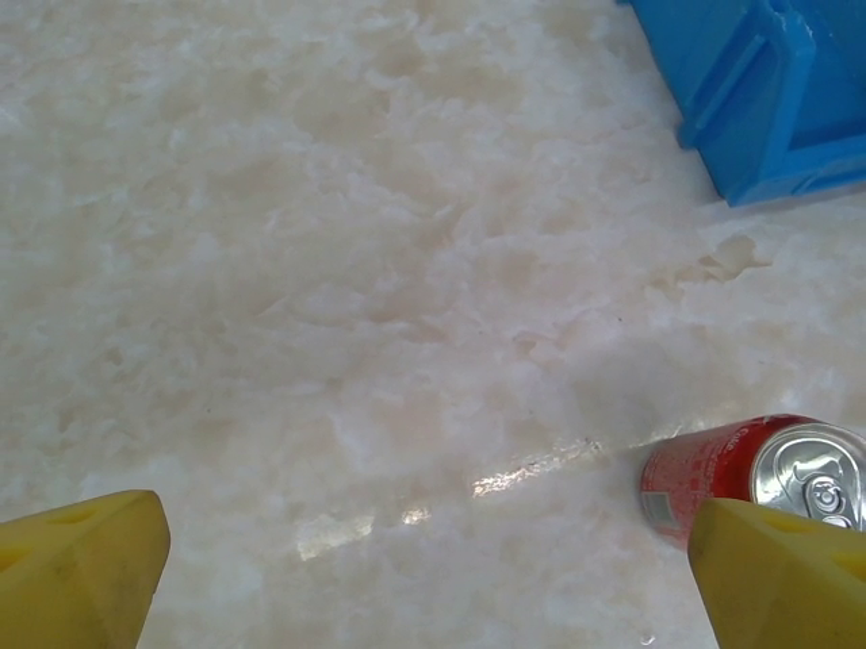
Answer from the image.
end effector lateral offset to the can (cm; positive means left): -14
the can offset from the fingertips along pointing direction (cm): 9
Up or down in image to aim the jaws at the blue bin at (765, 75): up
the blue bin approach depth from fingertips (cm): 24
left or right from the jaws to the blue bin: right
